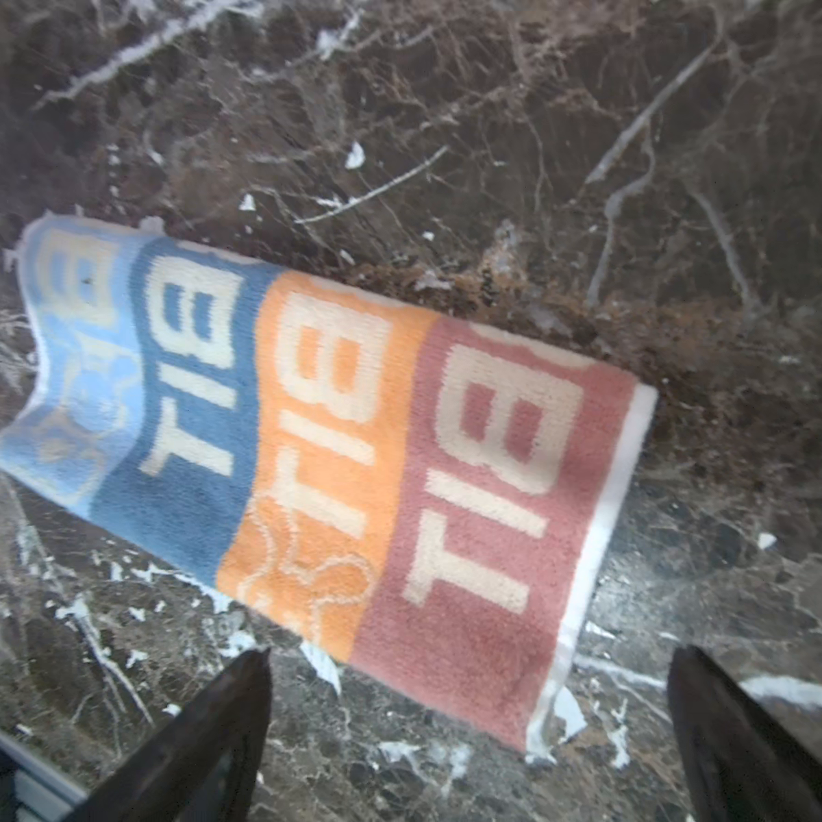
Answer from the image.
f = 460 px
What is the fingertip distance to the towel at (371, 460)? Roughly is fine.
8 cm
